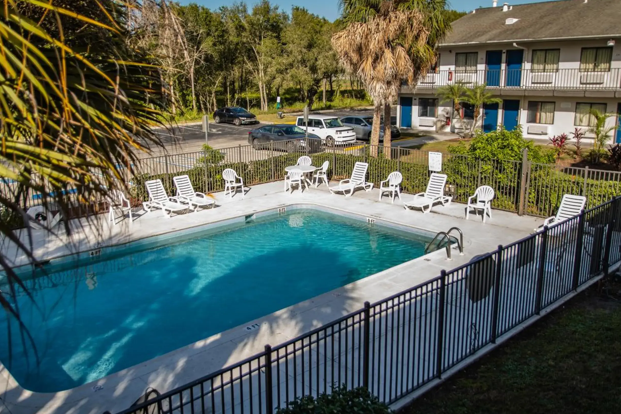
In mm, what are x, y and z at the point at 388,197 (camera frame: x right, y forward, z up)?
(2531, 18548, 298)

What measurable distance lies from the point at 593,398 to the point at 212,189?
14.1 metres

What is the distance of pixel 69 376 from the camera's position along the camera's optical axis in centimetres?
880

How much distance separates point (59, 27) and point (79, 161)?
28.5 inches

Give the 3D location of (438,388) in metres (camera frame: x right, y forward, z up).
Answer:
(1.65, 7.41, -2.34)

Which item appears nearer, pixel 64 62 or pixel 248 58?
pixel 64 62

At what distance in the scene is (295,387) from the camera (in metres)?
6.00

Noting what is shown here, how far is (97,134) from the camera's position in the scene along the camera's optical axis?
3.32 metres

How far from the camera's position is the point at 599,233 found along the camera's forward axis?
34.7 feet

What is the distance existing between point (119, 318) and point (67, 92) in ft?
27.3

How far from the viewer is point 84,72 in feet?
11.4

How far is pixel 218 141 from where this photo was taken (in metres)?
33.2

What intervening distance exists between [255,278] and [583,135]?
69.8ft

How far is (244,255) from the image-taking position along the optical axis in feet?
47.0

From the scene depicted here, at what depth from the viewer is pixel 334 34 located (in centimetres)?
2063

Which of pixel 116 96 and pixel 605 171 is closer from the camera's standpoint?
pixel 116 96

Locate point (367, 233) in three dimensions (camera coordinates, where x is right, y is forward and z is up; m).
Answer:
(1.57, 15.76, -0.74)

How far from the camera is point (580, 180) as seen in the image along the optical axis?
15.0m

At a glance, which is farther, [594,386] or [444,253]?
[444,253]

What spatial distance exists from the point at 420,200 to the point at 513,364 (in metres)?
9.48

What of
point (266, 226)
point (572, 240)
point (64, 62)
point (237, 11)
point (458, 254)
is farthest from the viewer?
point (237, 11)

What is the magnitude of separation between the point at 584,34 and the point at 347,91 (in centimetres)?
3833

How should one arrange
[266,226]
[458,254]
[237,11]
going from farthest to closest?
[237,11] → [266,226] → [458,254]
